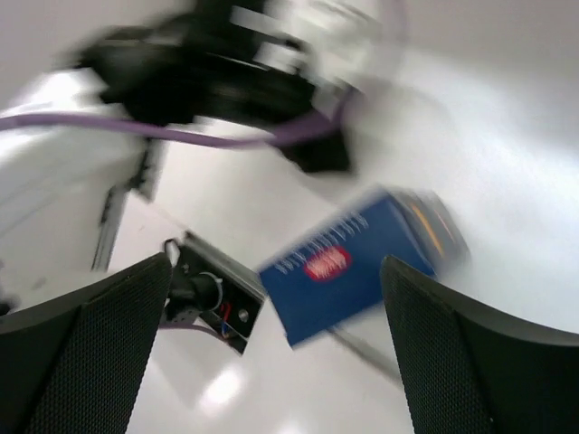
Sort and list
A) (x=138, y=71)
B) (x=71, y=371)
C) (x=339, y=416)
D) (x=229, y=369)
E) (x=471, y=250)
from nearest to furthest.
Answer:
(x=71, y=371)
(x=138, y=71)
(x=471, y=250)
(x=339, y=416)
(x=229, y=369)

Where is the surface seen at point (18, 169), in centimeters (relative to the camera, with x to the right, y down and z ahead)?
(-18.1, -3.5, 23.3)

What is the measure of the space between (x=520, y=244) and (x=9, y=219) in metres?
0.459

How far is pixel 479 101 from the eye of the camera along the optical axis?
38.2cm

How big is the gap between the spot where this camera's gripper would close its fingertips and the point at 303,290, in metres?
0.134

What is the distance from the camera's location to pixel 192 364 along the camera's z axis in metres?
0.650

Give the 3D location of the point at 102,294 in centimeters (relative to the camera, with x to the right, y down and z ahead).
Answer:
(-5.2, 2.0, 9.8)

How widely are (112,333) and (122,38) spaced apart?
24.4cm

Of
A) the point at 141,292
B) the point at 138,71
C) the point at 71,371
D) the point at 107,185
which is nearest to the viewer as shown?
the point at 71,371

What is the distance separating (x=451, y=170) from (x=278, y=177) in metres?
0.238

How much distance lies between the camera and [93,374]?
0.093 m

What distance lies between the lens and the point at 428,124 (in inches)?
16.17

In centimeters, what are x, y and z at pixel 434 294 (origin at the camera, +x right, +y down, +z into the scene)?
(4.1, 2.0, 10.0)

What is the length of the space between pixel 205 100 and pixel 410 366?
26.0cm

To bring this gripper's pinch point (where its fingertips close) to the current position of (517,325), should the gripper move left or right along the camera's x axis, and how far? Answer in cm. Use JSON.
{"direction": "right", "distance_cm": 5.7}

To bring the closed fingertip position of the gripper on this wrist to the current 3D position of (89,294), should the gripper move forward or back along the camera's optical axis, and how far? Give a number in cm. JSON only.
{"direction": "back", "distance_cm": 5.1}

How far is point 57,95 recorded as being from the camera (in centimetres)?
23.9

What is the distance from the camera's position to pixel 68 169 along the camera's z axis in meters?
0.257

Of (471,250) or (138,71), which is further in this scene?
(471,250)

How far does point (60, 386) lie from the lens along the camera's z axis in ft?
0.260

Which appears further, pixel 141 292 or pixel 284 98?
pixel 284 98

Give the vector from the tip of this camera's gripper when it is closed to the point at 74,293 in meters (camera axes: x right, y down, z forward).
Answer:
(-0.055, 0.004, -0.049)

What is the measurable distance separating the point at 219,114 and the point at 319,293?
181 mm

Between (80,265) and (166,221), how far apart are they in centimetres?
28.9

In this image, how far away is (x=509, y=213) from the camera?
0.372m

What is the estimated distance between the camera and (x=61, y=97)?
9.34 inches

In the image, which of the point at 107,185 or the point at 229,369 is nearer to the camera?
the point at 229,369
